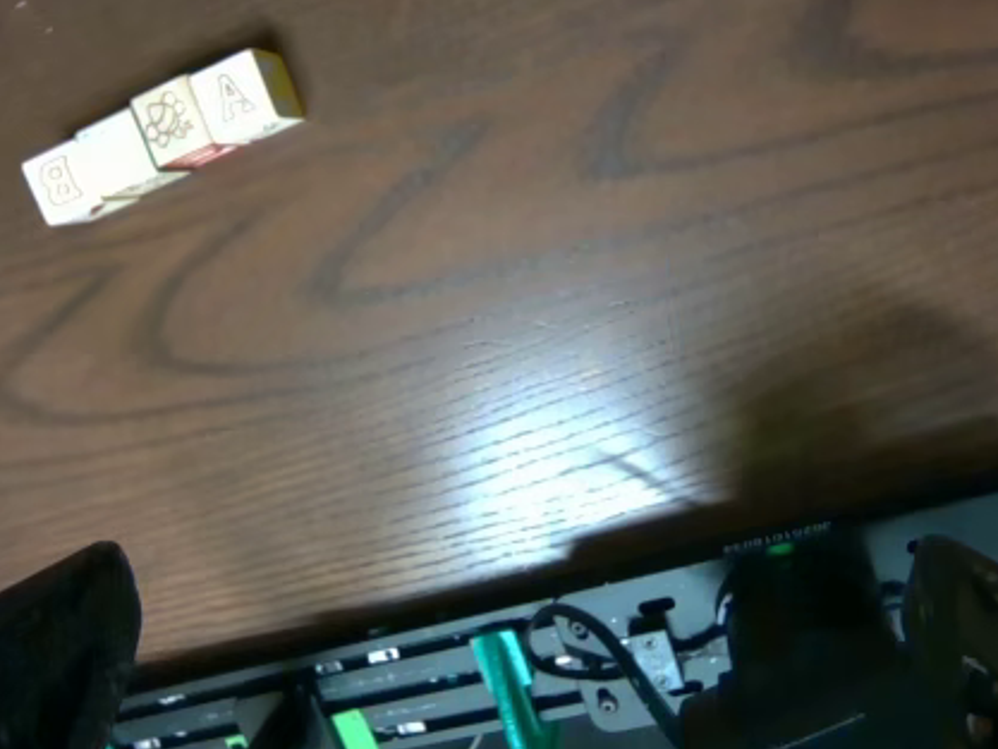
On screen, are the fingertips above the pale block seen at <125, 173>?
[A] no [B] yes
A

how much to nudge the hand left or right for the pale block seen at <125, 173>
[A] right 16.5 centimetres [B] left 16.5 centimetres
B

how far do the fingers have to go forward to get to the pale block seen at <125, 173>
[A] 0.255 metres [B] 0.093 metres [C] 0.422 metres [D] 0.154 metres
A

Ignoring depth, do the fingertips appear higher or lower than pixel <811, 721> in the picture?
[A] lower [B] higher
B

